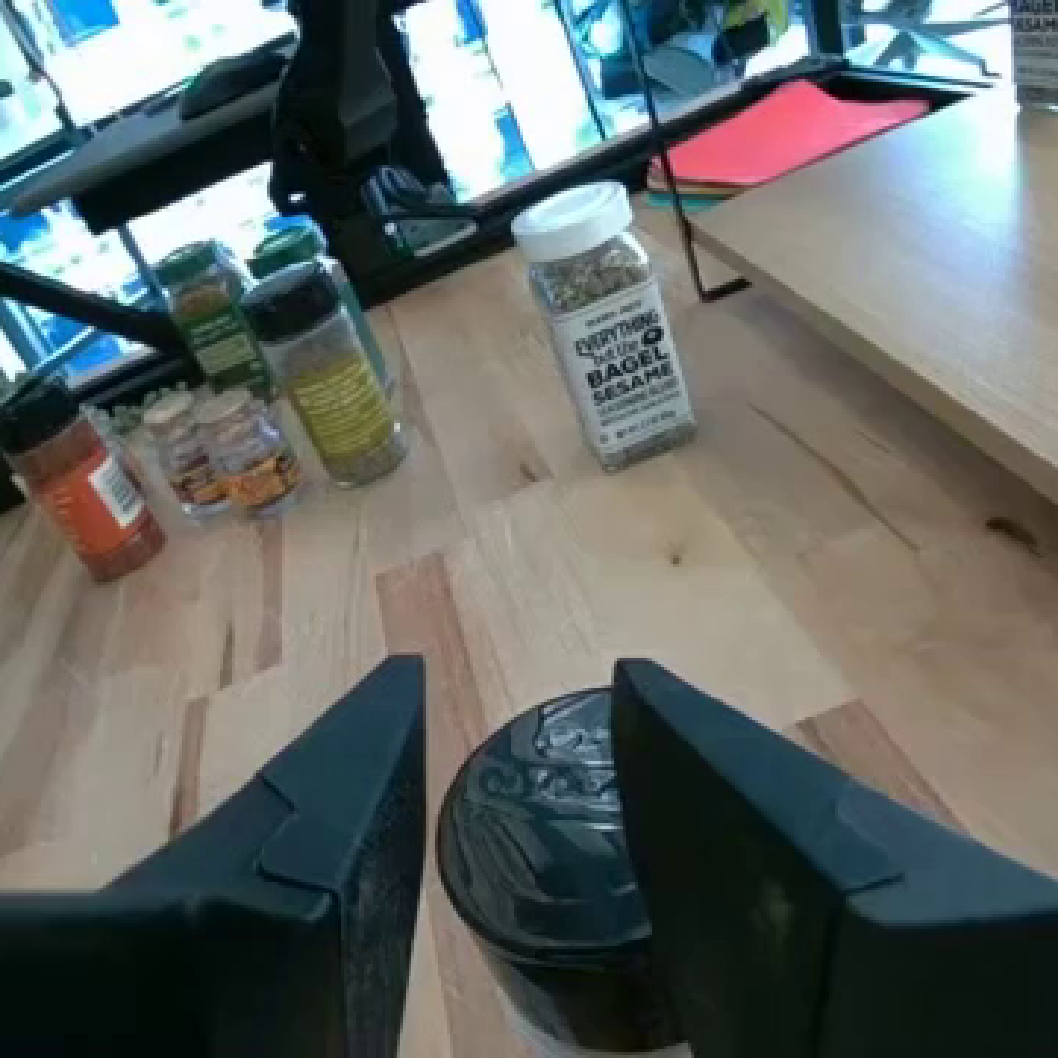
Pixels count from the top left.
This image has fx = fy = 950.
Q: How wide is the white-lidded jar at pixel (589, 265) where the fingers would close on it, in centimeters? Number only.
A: 4.4
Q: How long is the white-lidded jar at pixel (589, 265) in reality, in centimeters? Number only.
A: 11.1
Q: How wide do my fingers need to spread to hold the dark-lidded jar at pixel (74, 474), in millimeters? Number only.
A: 45
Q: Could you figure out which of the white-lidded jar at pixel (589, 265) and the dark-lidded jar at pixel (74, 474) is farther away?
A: dark-lidded jar
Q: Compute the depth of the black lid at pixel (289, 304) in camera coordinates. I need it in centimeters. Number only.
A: 43.3
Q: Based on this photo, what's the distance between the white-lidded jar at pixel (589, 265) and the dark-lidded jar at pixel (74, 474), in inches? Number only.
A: 10.8
